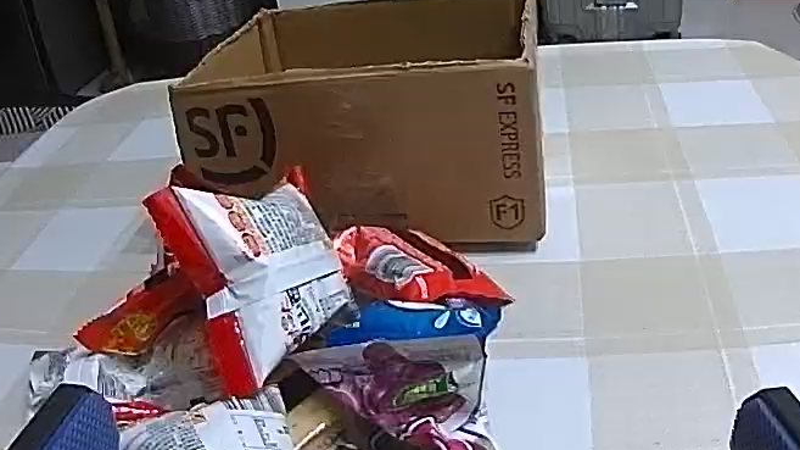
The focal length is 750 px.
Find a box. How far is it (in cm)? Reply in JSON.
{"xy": [379, 123], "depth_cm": 42.5}
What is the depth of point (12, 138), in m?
2.19
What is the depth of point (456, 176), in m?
0.43
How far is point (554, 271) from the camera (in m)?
0.44
